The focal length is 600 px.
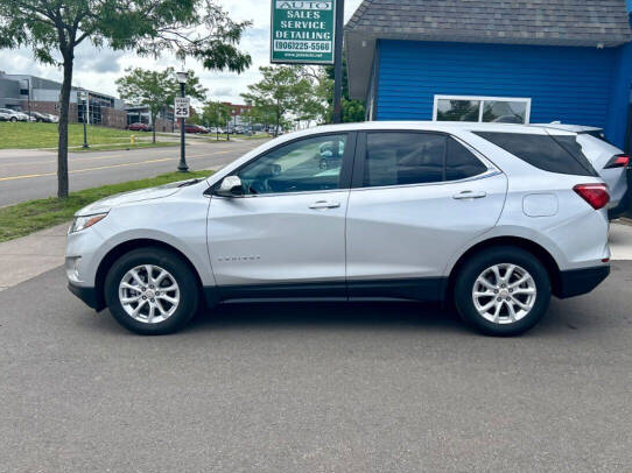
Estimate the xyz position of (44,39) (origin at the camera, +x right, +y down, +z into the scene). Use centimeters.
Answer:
(-554, -404, 1249)

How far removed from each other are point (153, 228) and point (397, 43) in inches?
363

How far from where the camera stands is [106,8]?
11.1 metres

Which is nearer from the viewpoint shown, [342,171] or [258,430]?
[258,430]

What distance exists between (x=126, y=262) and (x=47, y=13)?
346 inches

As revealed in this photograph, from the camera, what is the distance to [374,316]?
18.6 feet

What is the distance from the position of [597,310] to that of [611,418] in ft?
8.58

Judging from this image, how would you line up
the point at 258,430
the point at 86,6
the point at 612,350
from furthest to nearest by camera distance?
the point at 86,6 → the point at 612,350 → the point at 258,430

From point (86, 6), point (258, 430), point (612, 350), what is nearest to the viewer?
point (258, 430)

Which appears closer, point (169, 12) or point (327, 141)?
point (327, 141)

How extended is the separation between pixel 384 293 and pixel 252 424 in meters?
1.89

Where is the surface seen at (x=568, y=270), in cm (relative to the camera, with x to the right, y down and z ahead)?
(210, 29, 491)

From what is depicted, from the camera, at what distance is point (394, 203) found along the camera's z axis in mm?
4951

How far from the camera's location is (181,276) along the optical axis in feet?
16.4

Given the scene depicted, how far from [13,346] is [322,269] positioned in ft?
8.38

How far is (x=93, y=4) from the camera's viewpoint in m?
11.2

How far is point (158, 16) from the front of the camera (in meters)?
12.2

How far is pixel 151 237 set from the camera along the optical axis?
195 inches

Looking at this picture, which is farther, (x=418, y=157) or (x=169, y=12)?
(x=169, y=12)

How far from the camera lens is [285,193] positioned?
5043 millimetres

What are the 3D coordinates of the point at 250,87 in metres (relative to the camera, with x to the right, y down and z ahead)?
(-6.23, -14.08, 57.17)

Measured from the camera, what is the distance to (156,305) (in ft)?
16.6

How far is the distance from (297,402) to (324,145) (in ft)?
7.61
